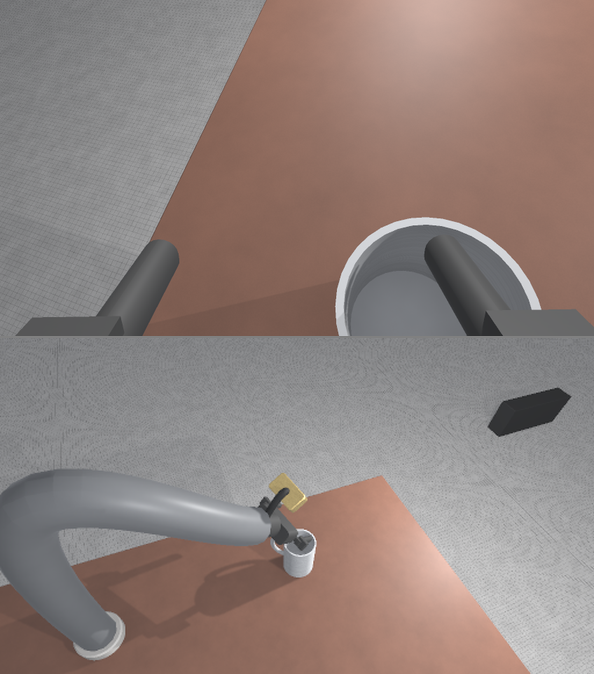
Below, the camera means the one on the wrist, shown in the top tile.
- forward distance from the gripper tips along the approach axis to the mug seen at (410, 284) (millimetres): 61
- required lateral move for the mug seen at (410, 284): right
